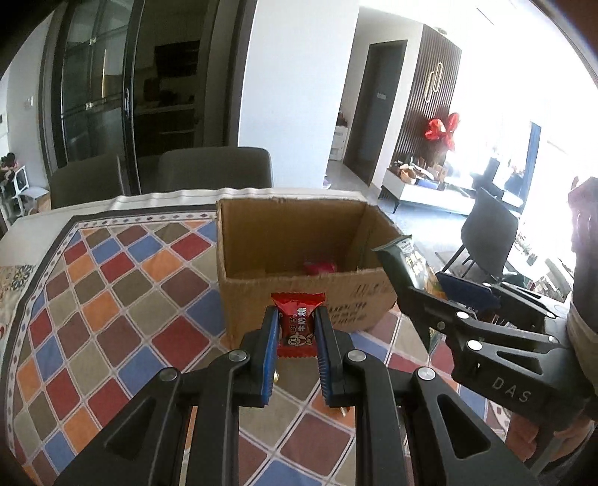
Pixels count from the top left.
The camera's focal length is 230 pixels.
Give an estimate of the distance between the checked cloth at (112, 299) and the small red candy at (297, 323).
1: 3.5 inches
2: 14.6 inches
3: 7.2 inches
2
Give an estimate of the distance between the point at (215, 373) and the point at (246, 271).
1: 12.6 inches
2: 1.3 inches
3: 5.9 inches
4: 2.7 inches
1
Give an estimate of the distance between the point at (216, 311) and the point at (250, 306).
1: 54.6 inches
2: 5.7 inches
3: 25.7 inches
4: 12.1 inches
2
